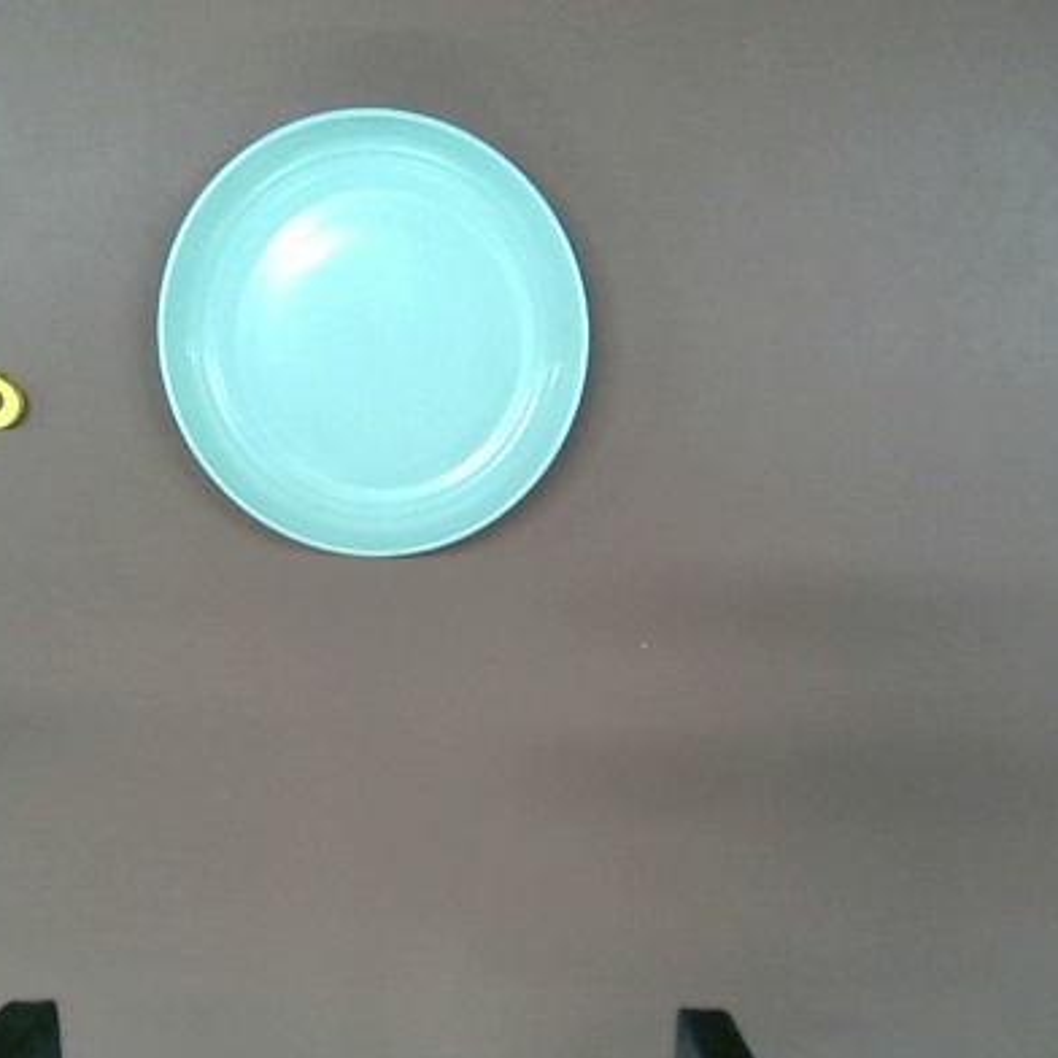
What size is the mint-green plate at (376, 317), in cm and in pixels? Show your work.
Actual span: about 20.1 cm
Edge pixels: (373, 109), (373, 554)
Span in pixels = 554 - 109 = 445 px
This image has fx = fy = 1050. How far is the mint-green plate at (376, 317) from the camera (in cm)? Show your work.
Depth = focal length * actual span / span in pixels = 1050 * 20.1 / 445 = 47.4 cm
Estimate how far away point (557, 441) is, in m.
0.496
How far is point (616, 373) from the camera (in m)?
0.511
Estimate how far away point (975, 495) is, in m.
0.528
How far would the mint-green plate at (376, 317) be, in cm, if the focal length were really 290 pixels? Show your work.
Depth = focal length * actual span / span in pixels = 290 * 20.1 / 445 = 13.1 cm
